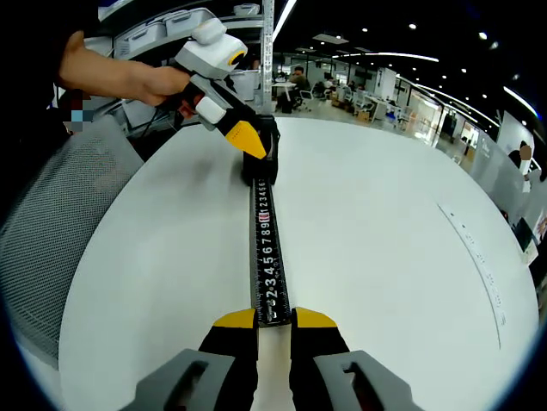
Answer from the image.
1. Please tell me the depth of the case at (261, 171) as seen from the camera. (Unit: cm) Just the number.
22.7
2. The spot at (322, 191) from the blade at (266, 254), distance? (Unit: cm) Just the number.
13.5
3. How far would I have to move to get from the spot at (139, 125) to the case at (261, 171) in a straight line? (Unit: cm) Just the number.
144.1
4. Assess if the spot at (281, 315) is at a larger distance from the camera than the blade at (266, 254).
no
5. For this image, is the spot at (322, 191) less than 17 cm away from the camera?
no
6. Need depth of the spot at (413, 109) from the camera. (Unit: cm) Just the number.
347.4
